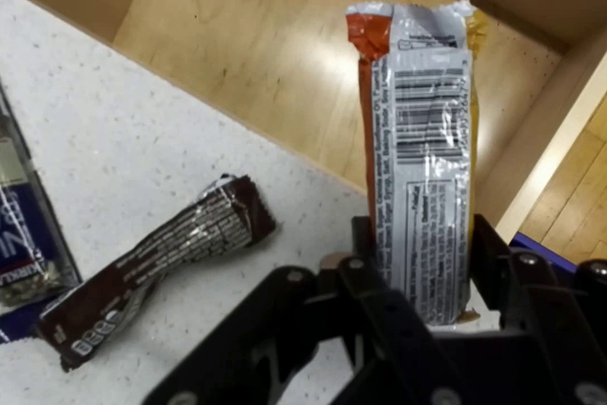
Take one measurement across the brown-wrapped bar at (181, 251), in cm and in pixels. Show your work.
Real span: about 11.9 cm
Edges: (52, 347), (260, 194)
Apparent span = sqrt((260 - 52)^2 + (347 - 194)^2) = 258 px
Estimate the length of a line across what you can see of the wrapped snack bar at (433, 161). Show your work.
Real span: about 3.7 cm
Edges: (365, 167), (474, 159)
Apparent span = sqrt((474 - 365)^2 + (167 - 159)^2) = 109 px
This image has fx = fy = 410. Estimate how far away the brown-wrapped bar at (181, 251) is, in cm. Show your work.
Depth = focal length * real span / apparent span = 410 * 11.9 / 258 = 18.9 cm
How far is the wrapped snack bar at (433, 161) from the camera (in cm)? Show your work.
Depth = focal length * real span / apparent span = 410 * 3.7 / 109 = 13.9 cm
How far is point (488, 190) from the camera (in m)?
0.32
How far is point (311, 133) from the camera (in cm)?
35.2
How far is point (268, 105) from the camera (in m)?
0.35
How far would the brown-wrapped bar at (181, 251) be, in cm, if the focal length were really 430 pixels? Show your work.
Depth = focal length * real span / apparent span = 430 * 11.9 / 258 = 19.8 cm
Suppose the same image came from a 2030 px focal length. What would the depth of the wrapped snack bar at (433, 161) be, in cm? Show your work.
Depth = focal length * real span / apparent span = 2030 * 3.7 / 109 = 68.9 cm
